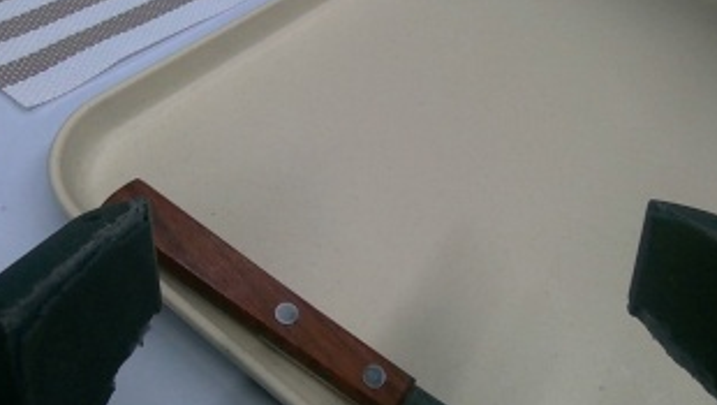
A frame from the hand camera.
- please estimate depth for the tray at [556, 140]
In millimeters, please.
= 214
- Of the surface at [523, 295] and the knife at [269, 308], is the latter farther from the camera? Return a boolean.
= False
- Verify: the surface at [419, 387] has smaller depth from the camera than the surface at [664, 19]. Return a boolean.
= True
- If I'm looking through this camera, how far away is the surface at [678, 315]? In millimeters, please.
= 81
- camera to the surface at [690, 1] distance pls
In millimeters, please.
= 325
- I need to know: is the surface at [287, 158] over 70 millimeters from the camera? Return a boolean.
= True
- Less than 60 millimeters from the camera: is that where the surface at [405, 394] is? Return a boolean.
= False
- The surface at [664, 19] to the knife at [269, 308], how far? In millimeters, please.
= 303
